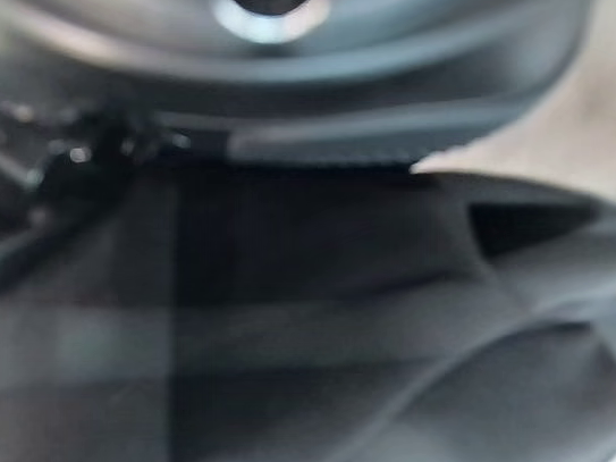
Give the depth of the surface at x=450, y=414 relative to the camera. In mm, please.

Estimated at 60 mm.

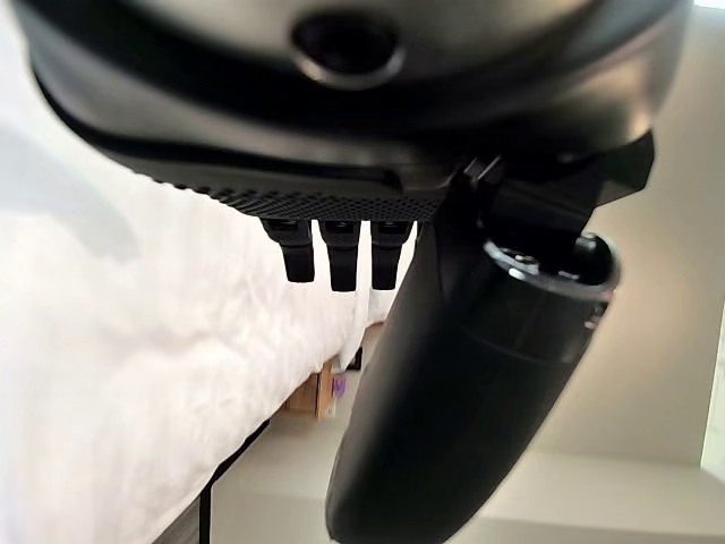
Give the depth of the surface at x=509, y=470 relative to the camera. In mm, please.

Estimated at 85 mm.

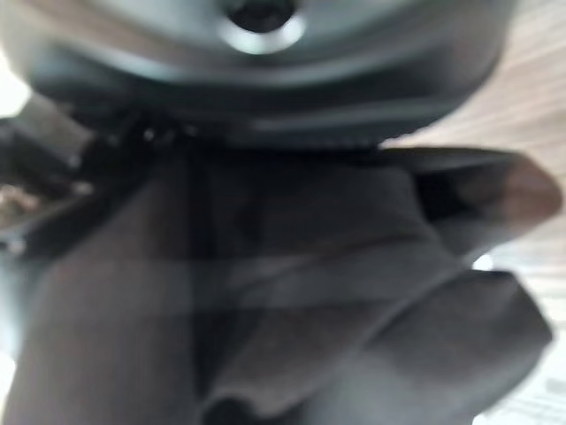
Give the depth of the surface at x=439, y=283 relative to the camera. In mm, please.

Estimated at 78 mm.

